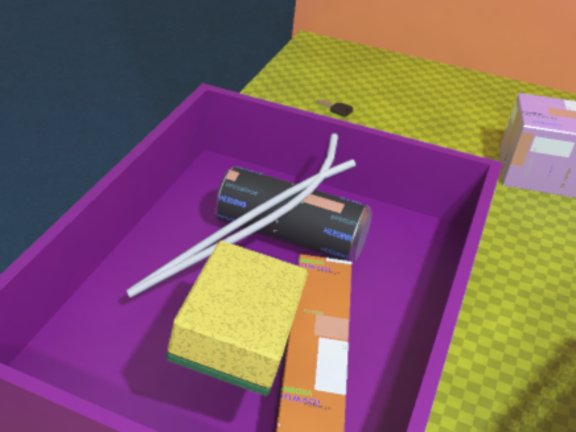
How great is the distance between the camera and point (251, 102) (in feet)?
2.382

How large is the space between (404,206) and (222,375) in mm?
328

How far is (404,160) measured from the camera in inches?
27.66

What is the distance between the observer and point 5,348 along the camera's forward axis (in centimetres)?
51.4

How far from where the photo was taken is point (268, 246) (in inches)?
26.18

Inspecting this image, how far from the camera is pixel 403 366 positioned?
1.870 ft

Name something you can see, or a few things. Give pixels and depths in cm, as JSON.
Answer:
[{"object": "sponge", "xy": [238, 317], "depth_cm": 47.2}, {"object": "can", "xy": [301, 223], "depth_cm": 63.5}]

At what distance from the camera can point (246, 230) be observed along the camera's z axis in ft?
1.988

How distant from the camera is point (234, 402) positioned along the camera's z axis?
0.524 metres

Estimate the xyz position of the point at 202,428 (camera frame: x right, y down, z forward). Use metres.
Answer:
(-0.059, 0.148, 0.503)

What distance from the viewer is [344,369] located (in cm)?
51.4

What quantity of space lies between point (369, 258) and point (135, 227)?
0.215 meters

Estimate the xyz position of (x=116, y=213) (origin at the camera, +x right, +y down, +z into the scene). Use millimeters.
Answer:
(-148, -2, 623)

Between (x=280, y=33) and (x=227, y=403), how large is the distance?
2.405 m
